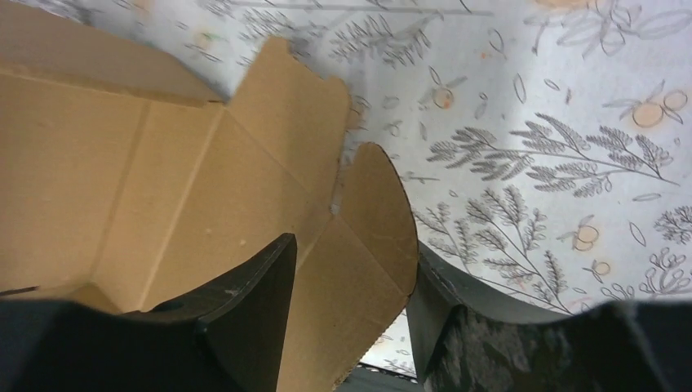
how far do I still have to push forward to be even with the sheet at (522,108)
about 59 millimeters
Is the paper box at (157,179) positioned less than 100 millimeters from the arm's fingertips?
no
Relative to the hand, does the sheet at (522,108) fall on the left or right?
right
